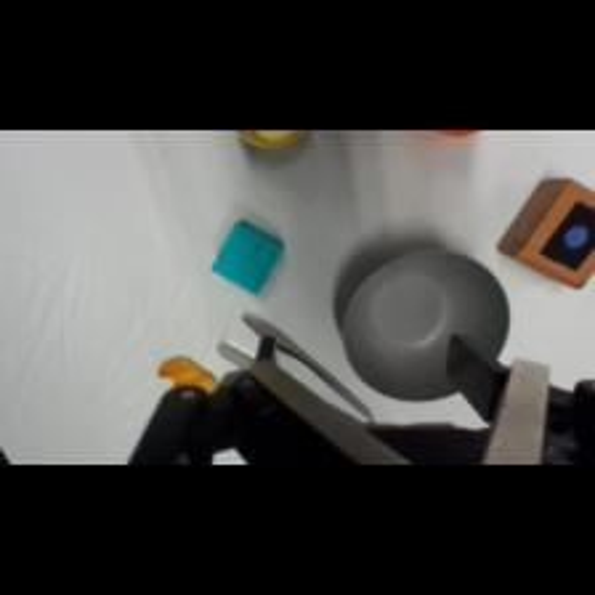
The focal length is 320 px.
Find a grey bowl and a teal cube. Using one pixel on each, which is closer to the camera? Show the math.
Grey bowl: at (399, 325), depth ≈ 40.0 cm
Teal cube: at (248, 256), depth ≈ 33.0 cm
Depths: 33.0 < 40.0
Closer: teal cube
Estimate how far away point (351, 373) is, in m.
0.426
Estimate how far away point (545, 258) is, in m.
0.343
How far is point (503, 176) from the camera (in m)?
0.352
